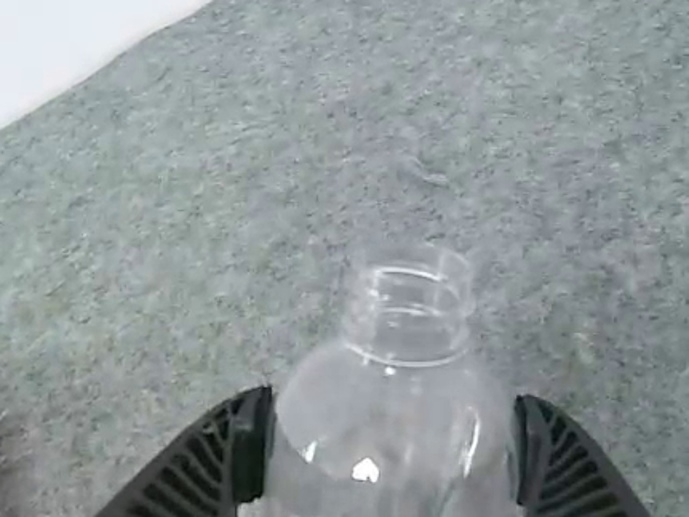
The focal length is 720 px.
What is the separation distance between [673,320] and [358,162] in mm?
155

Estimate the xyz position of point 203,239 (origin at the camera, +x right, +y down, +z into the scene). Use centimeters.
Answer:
(-6.5, -0.9, 33.8)

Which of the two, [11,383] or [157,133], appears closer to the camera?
[11,383]

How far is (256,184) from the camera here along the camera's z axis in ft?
1.137

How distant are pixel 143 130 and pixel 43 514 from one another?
204 mm

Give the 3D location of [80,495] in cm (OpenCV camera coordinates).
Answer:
(-10.3, 9.2, 28.4)

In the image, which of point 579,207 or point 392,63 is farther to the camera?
point 392,63

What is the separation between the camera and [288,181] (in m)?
0.341

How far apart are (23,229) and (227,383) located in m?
0.167

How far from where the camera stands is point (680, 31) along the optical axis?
1.018 ft

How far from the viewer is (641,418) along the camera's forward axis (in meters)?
0.226

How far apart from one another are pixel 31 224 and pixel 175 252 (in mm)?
97

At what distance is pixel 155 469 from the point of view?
0.107 m

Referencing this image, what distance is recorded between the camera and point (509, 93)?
324 mm

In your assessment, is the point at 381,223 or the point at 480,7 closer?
the point at 381,223

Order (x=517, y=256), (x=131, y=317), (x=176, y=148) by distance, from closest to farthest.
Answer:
(x=517, y=256), (x=131, y=317), (x=176, y=148)

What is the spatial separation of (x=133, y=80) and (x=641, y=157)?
0.287 m

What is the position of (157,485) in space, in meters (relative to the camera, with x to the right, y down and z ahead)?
(-0.027, 0.032, 0.103)

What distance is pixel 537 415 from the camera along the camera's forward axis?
0.125m

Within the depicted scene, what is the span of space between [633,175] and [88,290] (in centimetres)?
24.7

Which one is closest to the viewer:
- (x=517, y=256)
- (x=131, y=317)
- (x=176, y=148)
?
(x=517, y=256)

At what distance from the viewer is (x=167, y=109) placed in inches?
15.88

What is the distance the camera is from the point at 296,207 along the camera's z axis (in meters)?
0.330
